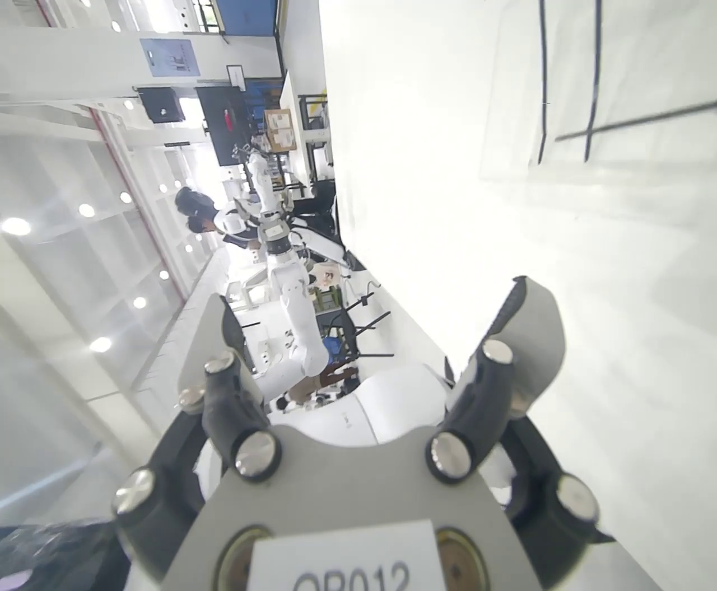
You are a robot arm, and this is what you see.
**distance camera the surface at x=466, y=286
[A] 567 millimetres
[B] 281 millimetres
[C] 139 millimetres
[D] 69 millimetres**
[B] 281 millimetres

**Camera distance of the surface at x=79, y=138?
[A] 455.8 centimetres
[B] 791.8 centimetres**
[A] 455.8 centimetres

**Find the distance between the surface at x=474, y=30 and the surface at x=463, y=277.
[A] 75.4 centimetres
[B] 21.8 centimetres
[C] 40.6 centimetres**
[B] 21.8 centimetres

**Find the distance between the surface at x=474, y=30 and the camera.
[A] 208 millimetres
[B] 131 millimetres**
[A] 208 millimetres

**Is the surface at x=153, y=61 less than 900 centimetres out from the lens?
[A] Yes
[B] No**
[A] Yes

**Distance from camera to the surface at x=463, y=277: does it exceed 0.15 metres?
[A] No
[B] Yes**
[B] Yes

